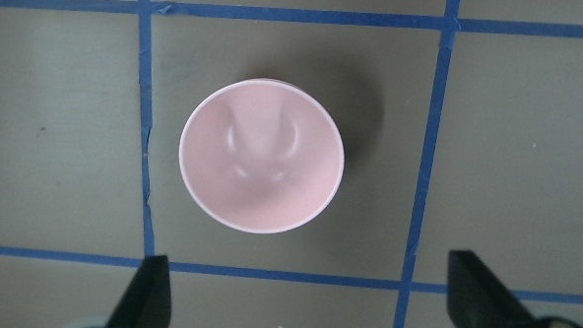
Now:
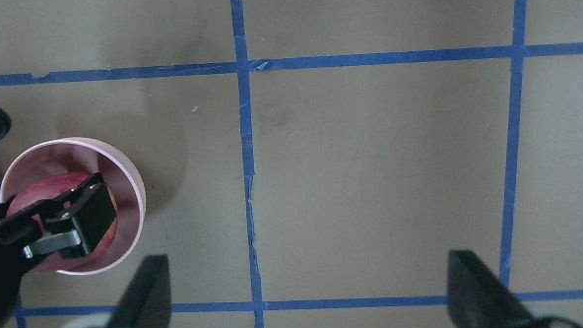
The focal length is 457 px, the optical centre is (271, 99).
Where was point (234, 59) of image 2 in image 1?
out of view
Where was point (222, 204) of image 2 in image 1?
[116, 155]
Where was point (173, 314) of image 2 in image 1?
[63, 263]
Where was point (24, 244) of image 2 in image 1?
moved
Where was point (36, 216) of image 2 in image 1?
moved
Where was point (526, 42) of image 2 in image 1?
[460, 15]
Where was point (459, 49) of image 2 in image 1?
[384, 15]
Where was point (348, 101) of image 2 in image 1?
[257, 60]
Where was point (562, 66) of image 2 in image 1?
[497, 46]
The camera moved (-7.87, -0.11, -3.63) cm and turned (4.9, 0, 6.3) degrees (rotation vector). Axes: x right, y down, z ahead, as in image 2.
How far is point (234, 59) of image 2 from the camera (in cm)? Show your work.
Match in image 1: out of view, so can't triangulate
Depth ≈ 39.2 cm
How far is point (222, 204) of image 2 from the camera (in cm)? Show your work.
Match in image 1: (116, 155)
Lens distortion: small
With the camera's turn undone = (116, 155) rotated by (-4.9, 0, -6.3) degrees = (123, 212)
Shift in x = 123 - 222 = -99 px
Pixels from centre = 123 - 271 = -148 px
Depth = (focal length × move right - pixels from centre × move ahead) / shift = (457 × (-7.87) - (-148) × (-3.63)) / (-99) = (-3596.59 - 537.24) / (-99) = -4133.83 / (-99) = 41.8 cm
